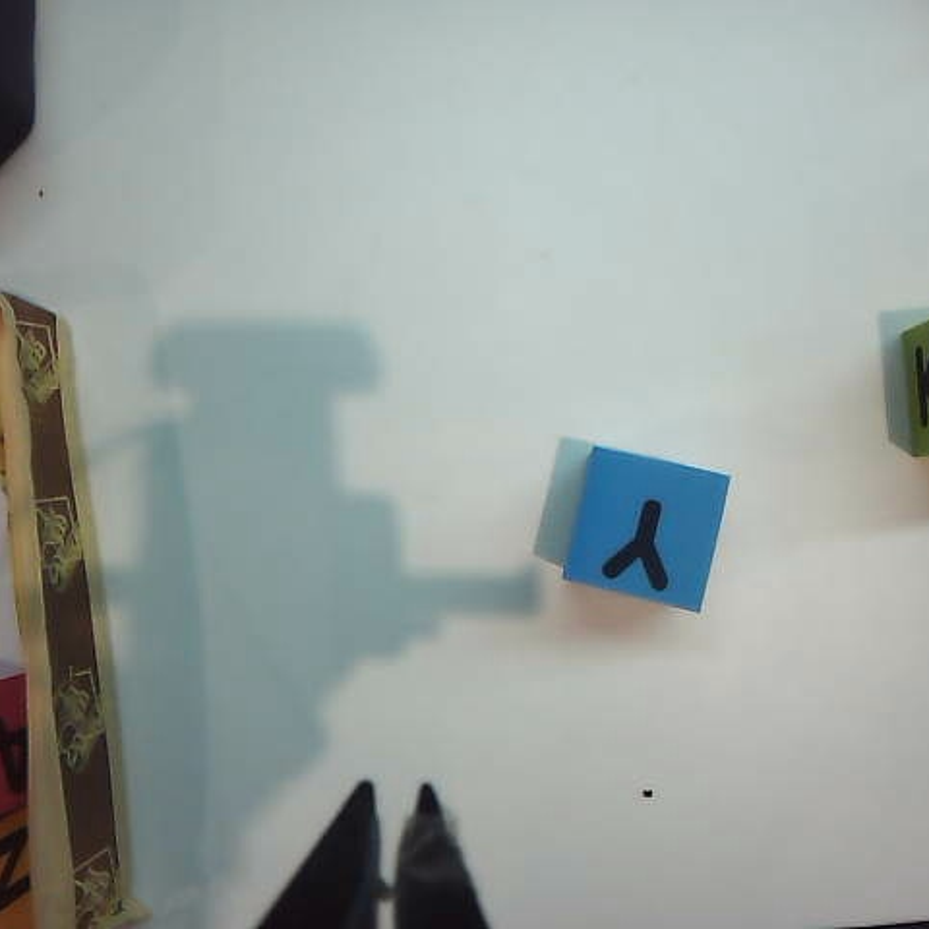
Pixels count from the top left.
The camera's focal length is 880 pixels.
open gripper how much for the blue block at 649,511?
~4.9 centimetres.

